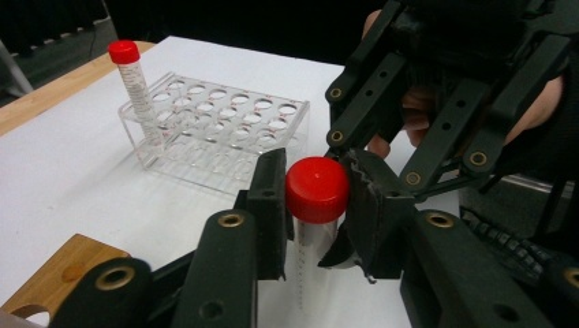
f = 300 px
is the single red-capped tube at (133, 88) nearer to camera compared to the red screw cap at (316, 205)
no

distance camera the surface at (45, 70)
approximately 1.680 m

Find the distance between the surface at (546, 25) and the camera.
approximately 0.106 m

